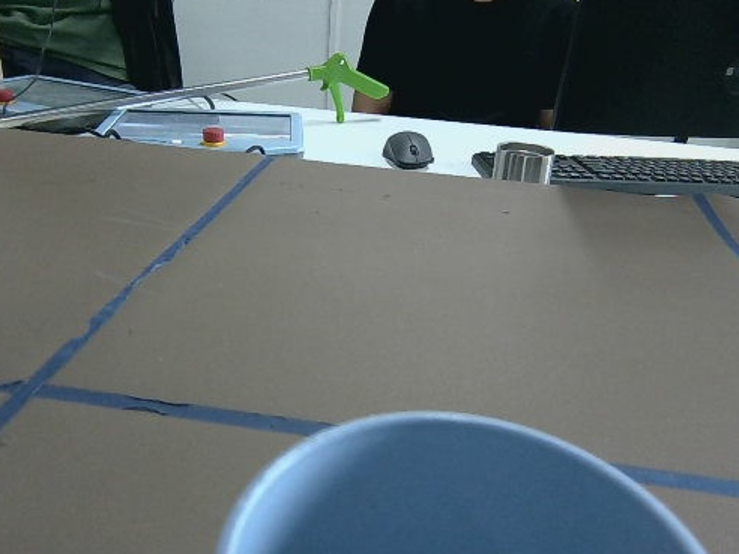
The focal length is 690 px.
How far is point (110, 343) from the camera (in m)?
0.353
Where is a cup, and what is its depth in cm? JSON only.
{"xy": [424, 517], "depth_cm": 14.5}
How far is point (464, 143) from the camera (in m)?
1.187
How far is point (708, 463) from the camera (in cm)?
29.8
